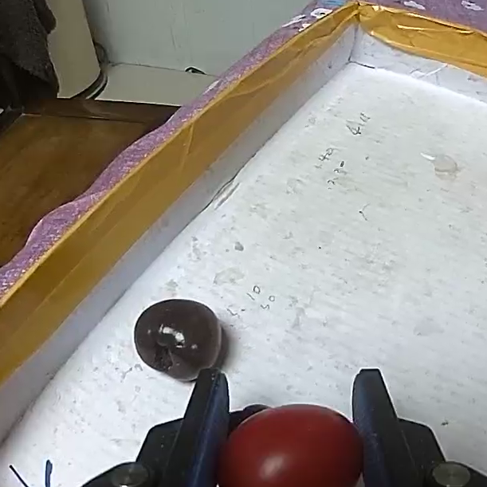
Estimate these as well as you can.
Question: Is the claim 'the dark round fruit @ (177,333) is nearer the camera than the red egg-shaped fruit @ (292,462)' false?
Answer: yes

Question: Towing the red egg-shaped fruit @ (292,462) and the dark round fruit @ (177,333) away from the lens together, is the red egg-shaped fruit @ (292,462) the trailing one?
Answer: yes

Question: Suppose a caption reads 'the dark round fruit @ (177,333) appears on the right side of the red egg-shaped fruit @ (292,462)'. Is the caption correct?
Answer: no

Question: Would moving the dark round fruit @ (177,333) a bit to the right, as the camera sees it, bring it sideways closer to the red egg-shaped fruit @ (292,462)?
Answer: yes

